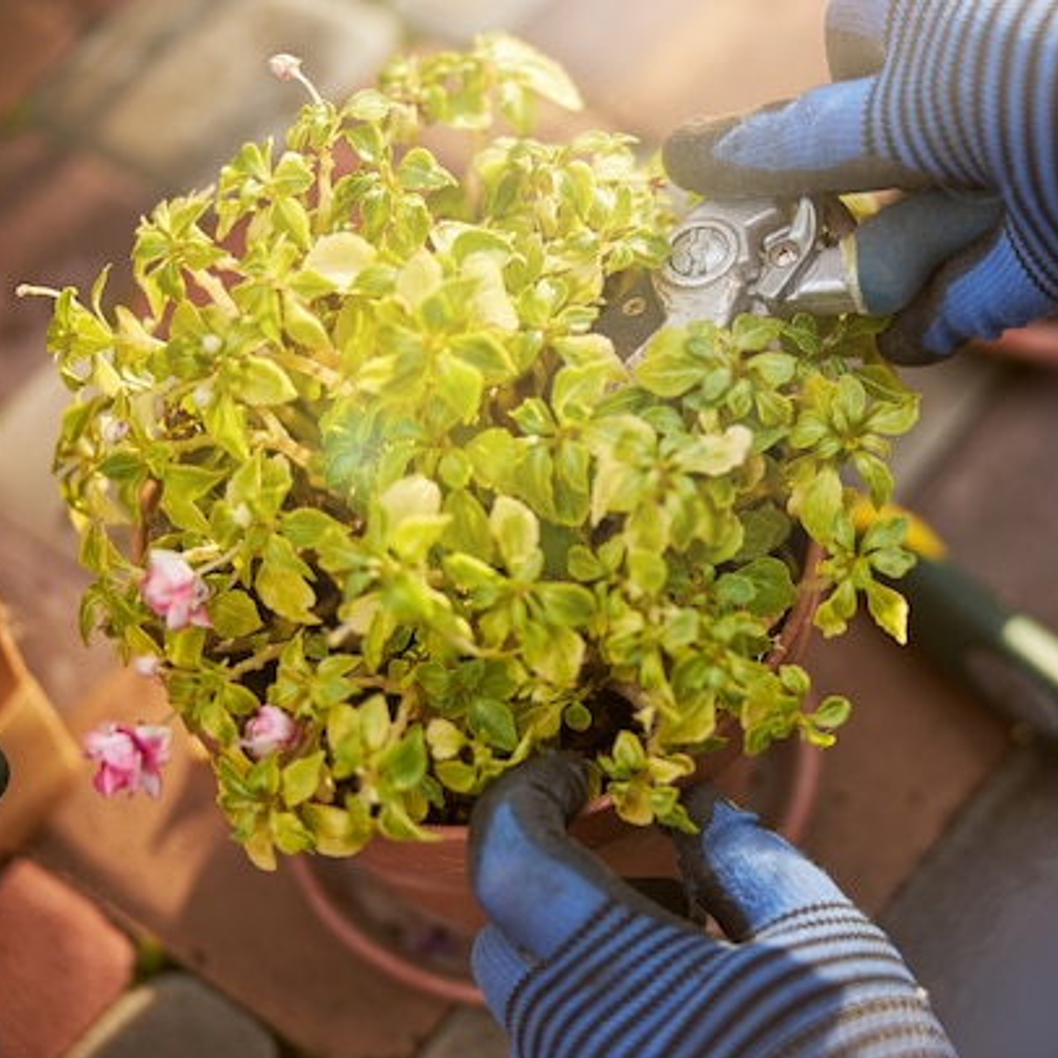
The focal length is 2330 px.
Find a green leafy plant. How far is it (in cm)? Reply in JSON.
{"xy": [457, 475], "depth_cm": 66.4}
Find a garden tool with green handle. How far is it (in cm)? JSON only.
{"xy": [1025, 665], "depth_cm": 91.9}
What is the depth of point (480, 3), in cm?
108.0
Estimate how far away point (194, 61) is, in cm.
106.2
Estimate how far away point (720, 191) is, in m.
0.733
